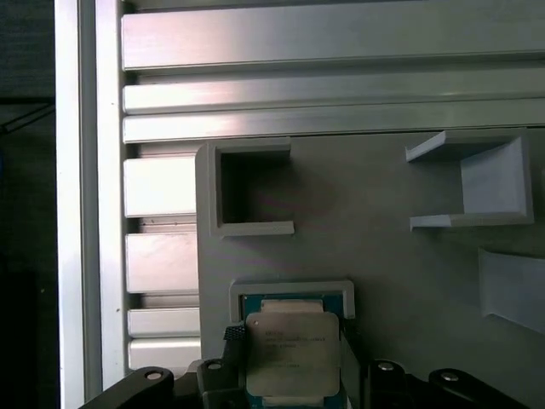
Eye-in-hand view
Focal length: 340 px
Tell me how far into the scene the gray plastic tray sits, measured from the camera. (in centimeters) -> 17.1
